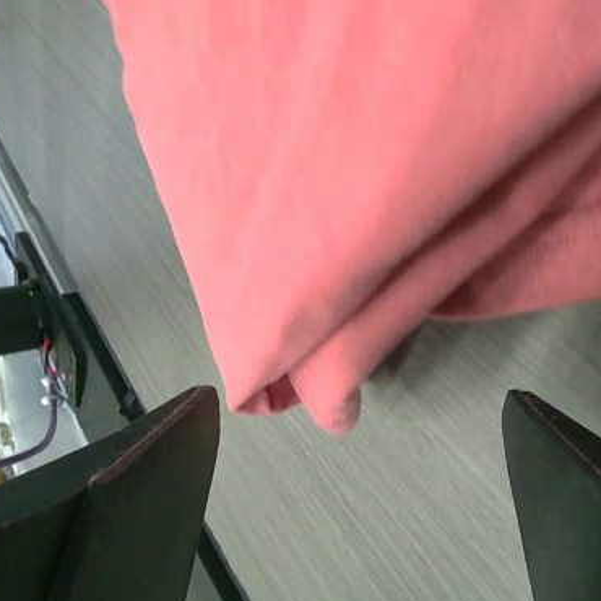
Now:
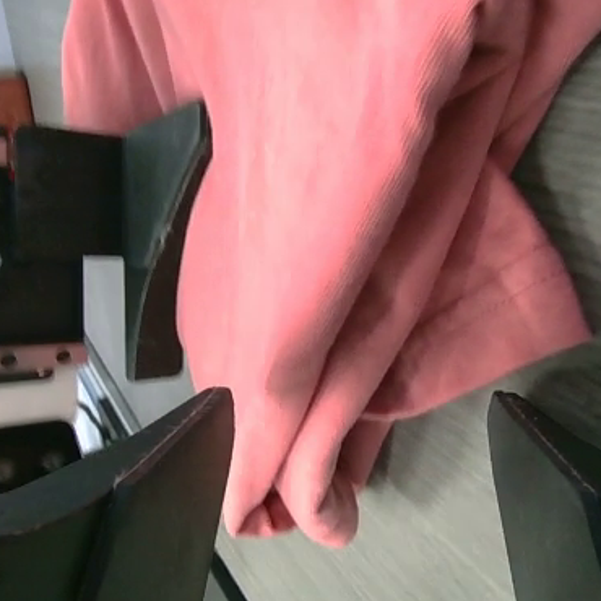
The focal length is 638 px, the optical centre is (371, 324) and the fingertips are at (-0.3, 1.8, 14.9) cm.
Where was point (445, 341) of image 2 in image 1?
[539, 253]
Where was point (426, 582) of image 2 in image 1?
[415, 480]
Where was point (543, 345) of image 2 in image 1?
out of view
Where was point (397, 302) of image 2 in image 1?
[512, 204]
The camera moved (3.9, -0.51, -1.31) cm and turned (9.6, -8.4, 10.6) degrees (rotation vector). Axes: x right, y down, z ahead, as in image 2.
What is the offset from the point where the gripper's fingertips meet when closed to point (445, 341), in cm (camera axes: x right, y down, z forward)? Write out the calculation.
Same point in image 1: (539, 253)
Lens distortion: small
With the camera's turn undone = (539, 253) rotated by (-9.6, 8.4, -10.6) degrees = (635, 319)
Shift in x = 635 - 445 = 190 px
Pixels from centre = 635 - 371 = 264 px
Depth = (focal length × move right - pixels from centre × move ahead) / shift = (638 × 3.9 - 264 × (-1.31)) / 190 = (2488.2 - (-345.84)) / 190 = 2834.04 / 190 = 14.9 cm
Right of the camera = (x - centre x) × depth / focal length = (445 - 371) × 14.9 / 638 = 1.7 cm
Down from the camera = (y - centre y) × depth / focal length = (341 - 324) × 14.9 / 638 = 0.4 cm
Offset = (right, down, depth) - fingertips = (1.7, 0.4, 14.9) - (-0.3, 1.8, 14.9) = (2.0, -1.4, 0.0) cm
Is that point where the fingertips would close? maybe
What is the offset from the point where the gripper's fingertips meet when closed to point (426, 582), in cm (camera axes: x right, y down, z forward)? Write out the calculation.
Same point in image 1: (415, 480)
Lens distortion: small
With the camera's turn undone = (415, 480) rotated by (-9.6, 8.4, -10.6) degrees = (557, 583)
Shift in x = 557 - 426 = 131 px
Pixels from centre = 557 - 371 = 186 px
Depth = (focal length × move right - pixels from centre × move ahead) / shift = (638 × 3.9 - 186 × (-1.31)) / 131 = (2488.2 - (-243.66)) / 131 = 2731.86 / 131 = 20.9 cm
Right of the camera = (x - centre x) × depth / focal length = (426 - 371) × 20.9 / 638 = 1.8 cm
Down from the camera = (y - centre y) × depth / focal length = (582 - 324) × 20.9 / 638 = 8.5 cm
Offset = (right, down, depth) - fingertips = (1.8, 8.5, 20.9) - (-0.3, 1.8, 14.9) = (2.1, 6.7, 6.0) cm
Is that point where the fingertips would close? no
